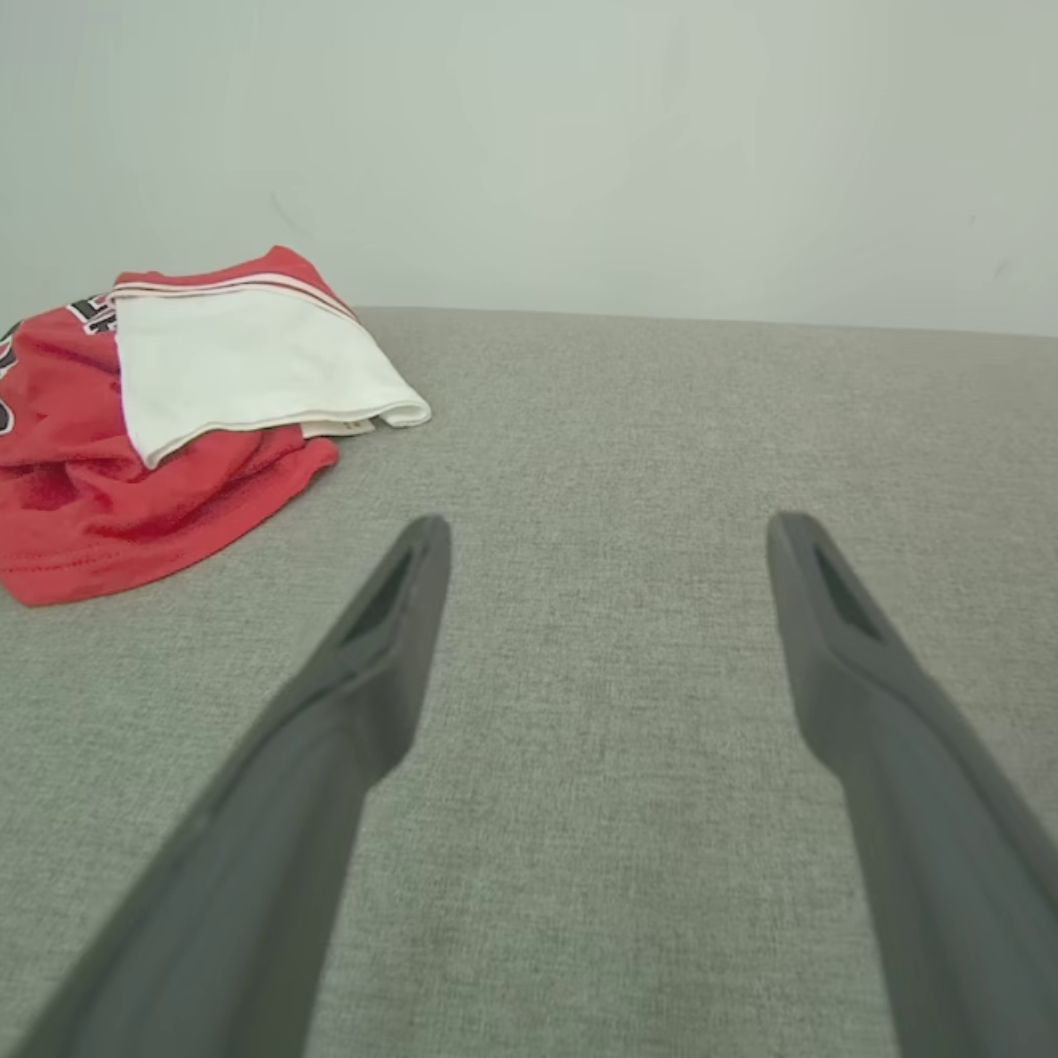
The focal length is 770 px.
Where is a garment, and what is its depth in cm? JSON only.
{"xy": [248, 345], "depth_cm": 34.5}
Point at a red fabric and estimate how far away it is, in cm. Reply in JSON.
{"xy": [91, 525], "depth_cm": 26.8}
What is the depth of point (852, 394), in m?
0.369
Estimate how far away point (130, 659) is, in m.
0.243
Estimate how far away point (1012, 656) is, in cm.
23.4
